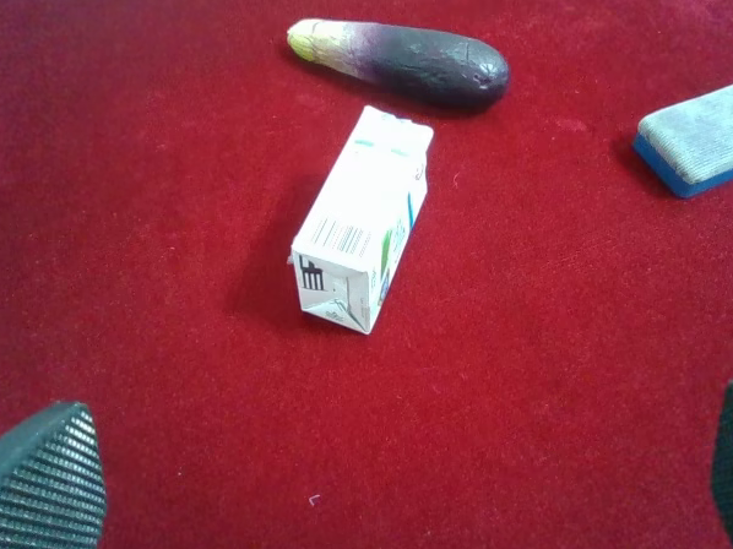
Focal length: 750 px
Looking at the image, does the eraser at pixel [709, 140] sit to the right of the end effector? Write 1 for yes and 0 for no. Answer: 1
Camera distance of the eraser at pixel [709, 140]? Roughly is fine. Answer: From where the picture was taken, the eraser at pixel [709, 140] is about 46 centimeters away.
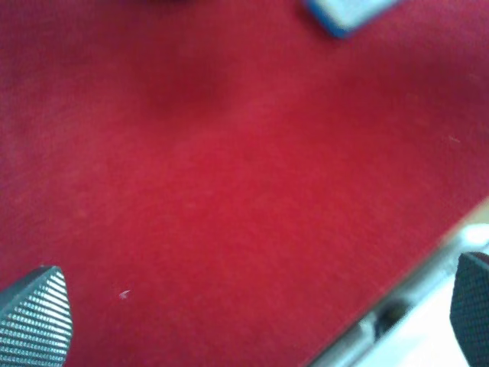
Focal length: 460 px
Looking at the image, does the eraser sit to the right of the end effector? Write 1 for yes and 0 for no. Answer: 1
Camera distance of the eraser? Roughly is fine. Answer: From where the picture was taken, the eraser is about 42 centimeters away.
